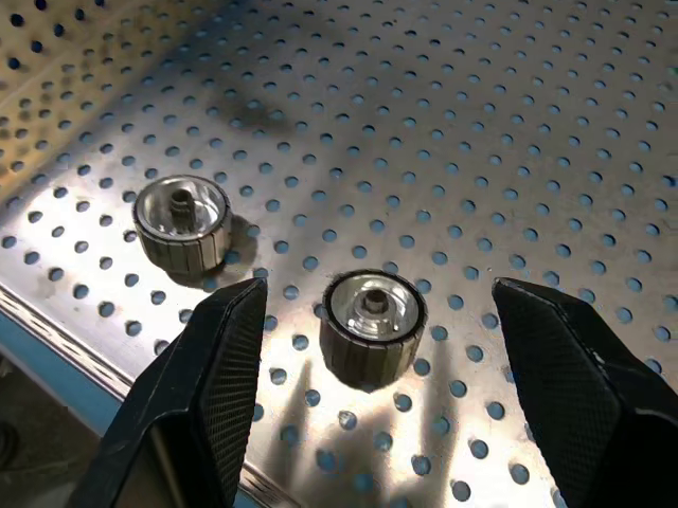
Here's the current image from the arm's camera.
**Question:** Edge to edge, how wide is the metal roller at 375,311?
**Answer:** 33 mm

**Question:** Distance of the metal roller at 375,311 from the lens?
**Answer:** 141 mm

